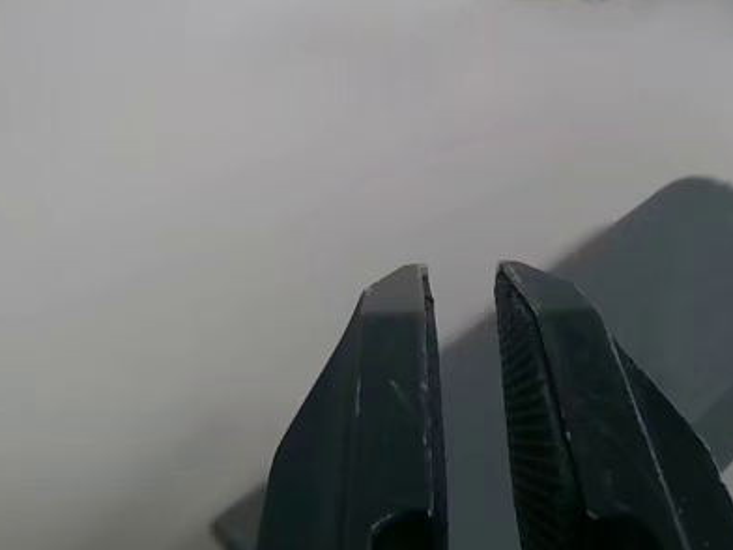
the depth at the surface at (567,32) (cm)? 29.8 cm
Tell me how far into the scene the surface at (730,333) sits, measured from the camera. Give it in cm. 17.0 cm
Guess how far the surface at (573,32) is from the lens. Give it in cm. 29.8 cm
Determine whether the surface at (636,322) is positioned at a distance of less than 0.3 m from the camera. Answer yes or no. Yes
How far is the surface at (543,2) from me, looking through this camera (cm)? 31.6 cm
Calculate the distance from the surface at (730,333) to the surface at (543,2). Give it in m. 0.198 m
